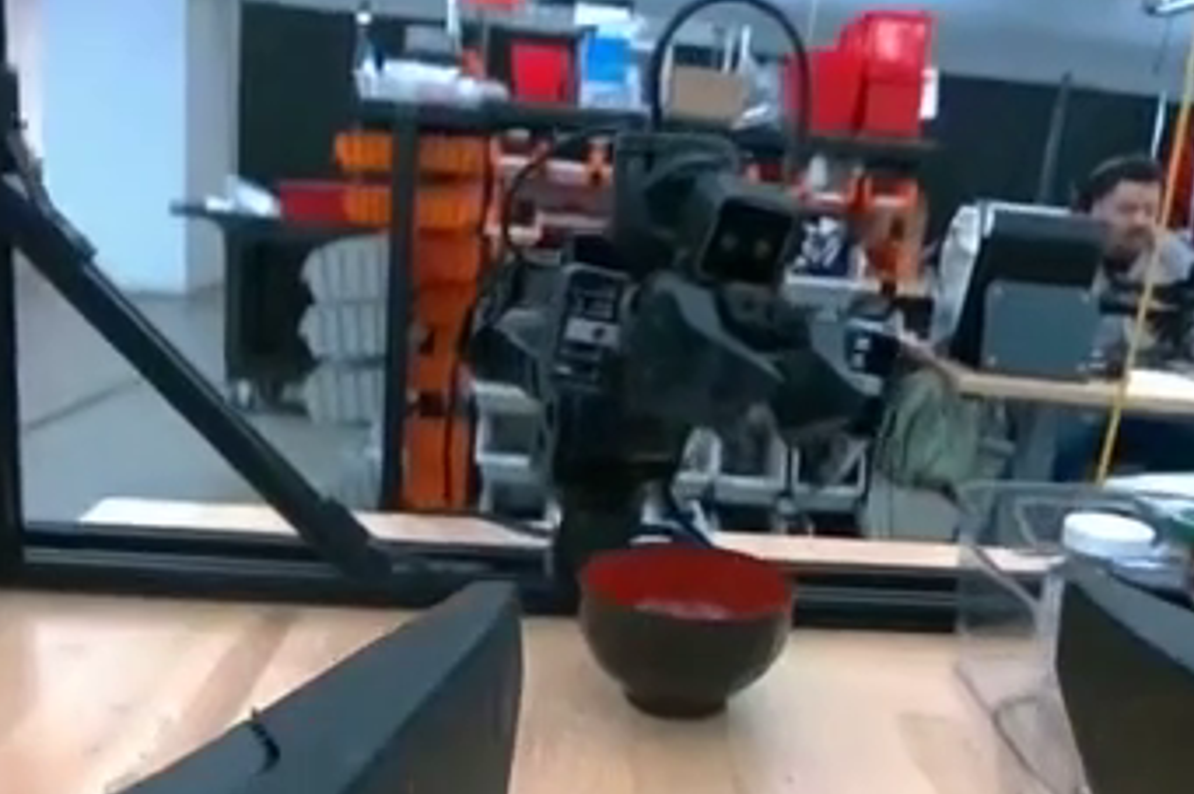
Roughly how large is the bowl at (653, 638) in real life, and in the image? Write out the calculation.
Real size ≈ 10.1 cm
Edges: (582, 622), (784, 639)
Size in pixels = sqrt((784 - 582)^2 + (639 - 622)^2) = 203 px
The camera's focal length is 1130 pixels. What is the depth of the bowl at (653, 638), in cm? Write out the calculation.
Distance from the camera = focal length * real size / size in pixels = 1130 * 10.1 / 203 = 56.2 cm
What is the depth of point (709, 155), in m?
0.580
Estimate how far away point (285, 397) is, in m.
3.774
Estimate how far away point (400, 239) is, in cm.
266.1
